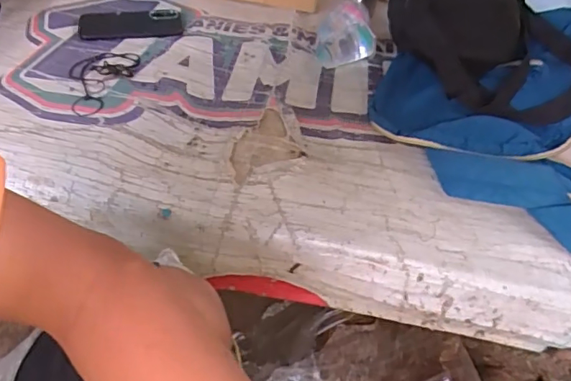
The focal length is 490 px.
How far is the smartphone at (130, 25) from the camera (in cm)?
82.3
